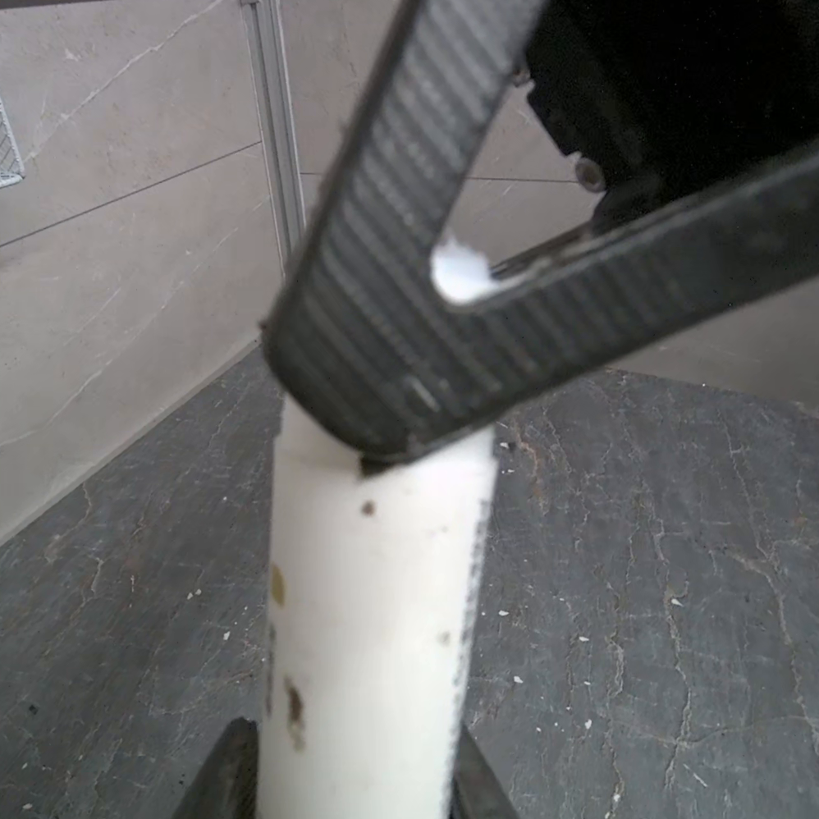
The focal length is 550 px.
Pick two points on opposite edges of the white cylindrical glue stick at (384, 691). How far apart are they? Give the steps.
Physical span ~ 2.2 cm
Endpoints: (267, 675), (462, 703)
Span in pixels = sqrt((462 - 267)**2 + (703 - 675)**2) = 197 px
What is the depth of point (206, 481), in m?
0.571
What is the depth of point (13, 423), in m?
0.548
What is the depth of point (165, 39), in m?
0.606
